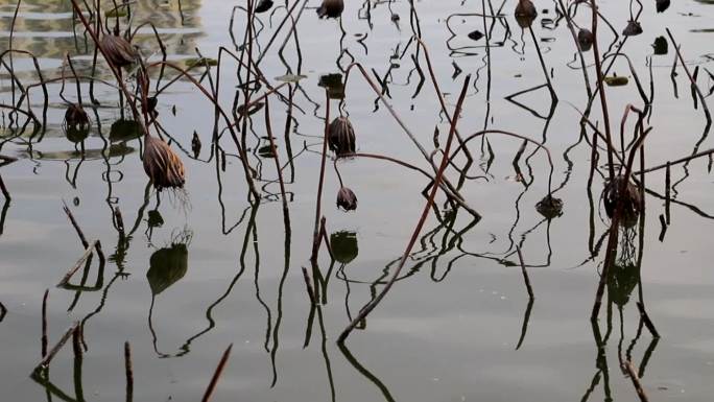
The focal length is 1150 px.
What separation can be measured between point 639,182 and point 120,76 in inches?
55.6

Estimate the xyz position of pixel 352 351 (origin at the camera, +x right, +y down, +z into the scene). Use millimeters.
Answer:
(-10, 311, 2375)

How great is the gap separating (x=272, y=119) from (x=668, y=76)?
1.85m

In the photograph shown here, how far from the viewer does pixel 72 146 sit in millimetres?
4066

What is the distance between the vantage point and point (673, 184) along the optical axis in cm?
352

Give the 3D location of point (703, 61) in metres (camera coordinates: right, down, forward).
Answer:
(1.60, -0.65, 5.31)

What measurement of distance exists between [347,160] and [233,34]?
2.64 metres

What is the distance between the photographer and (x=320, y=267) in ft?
9.36

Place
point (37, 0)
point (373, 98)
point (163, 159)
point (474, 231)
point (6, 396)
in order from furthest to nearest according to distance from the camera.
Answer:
point (37, 0) → point (373, 98) → point (474, 231) → point (163, 159) → point (6, 396)

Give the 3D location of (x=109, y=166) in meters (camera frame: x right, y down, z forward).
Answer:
(-0.82, -0.11, 3.80)

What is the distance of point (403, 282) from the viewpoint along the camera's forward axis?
9.08ft

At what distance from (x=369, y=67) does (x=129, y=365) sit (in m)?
3.67

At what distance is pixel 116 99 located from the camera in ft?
15.7

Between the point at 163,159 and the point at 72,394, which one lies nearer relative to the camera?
the point at 72,394

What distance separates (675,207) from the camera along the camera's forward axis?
10.8 feet

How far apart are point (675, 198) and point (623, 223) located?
1.98 feet

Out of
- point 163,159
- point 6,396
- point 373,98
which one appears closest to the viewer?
point 6,396

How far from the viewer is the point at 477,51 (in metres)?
5.78

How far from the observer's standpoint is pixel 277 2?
763cm

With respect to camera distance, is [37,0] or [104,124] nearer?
[104,124]

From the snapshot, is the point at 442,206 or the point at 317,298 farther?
the point at 442,206

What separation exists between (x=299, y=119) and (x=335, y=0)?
0.57 m

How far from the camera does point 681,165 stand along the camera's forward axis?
372 cm
